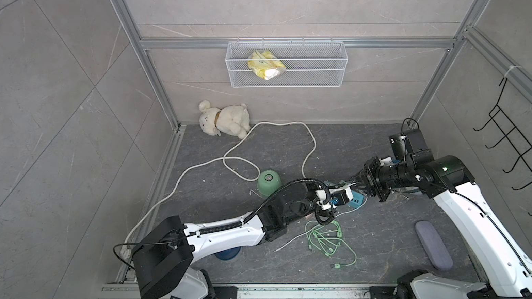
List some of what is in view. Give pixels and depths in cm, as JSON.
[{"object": "yellow packet in basket", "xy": [263, 62], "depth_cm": 87.1}, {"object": "white plush teddy bear", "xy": [233, 119], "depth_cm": 111.2}, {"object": "black wire hook rack", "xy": [526, 152], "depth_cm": 68.7}]
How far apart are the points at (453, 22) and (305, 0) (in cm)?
54.7
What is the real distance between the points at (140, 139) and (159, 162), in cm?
21.2
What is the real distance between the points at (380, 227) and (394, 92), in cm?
61.0
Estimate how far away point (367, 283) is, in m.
0.785
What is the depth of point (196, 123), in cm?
120.1
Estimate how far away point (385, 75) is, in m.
1.067
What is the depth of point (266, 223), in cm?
57.8
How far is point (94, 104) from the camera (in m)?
0.739
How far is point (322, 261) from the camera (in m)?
0.828
